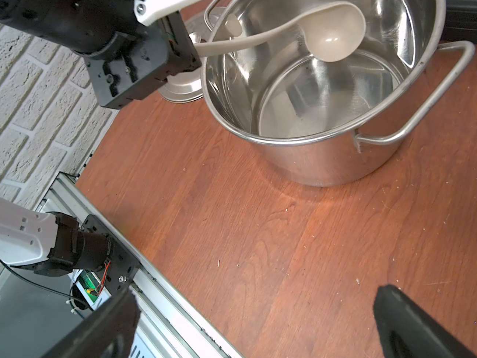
Query: How far ahead, along the approach direction, is the pot at <318, 165> from the gripper fingers? Tell me briefly.
Result: Something like 0.197 m.
Query: Looking at the gripper, is the pot at <318, 165> off to its left or its right? Tell me briefly.
Result: From what I can see, right.
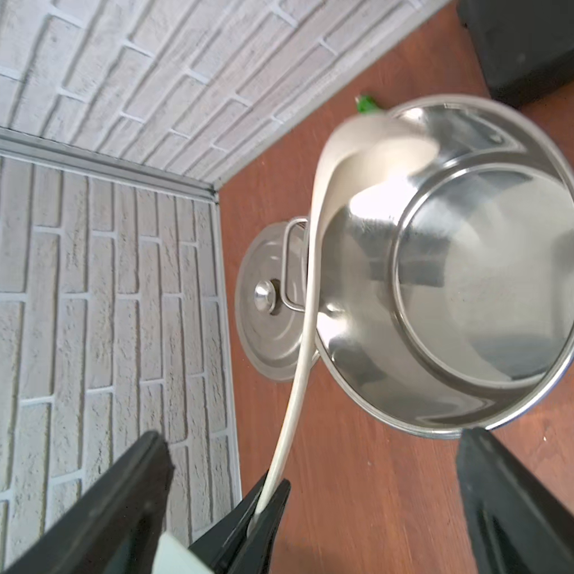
Query: How far ahead, along the approach direction, is the pot at <378, 286> from the gripper fingers? Tell me briefly.
Result: Something like 0.361 m.
Query: Looking at the gripper, is the pot at <378, 286> off to its left or its right? Tell me briefly.
Result: From what I can see, right.
